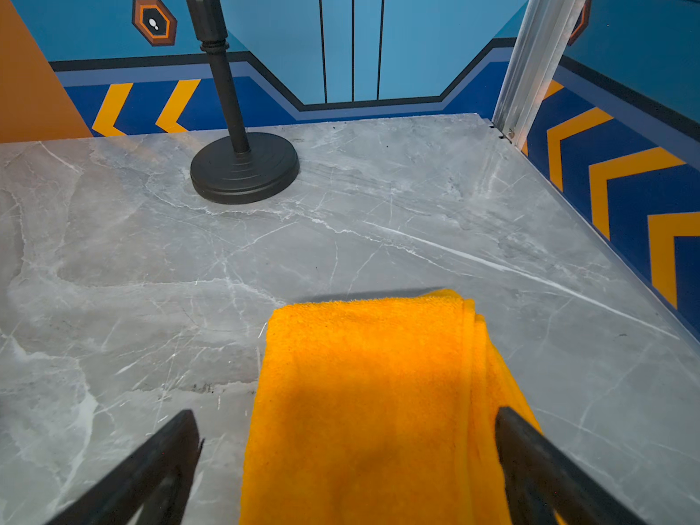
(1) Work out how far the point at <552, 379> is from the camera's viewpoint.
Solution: about 18.5 cm
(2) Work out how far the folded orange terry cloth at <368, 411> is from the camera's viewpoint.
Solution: about 13.8 cm
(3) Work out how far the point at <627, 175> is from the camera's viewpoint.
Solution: about 30.2 cm
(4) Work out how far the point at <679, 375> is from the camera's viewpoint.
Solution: about 18.7 cm
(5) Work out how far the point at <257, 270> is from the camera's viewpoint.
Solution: about 24.0 cm
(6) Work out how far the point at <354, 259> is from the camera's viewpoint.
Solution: about 24.7 cm
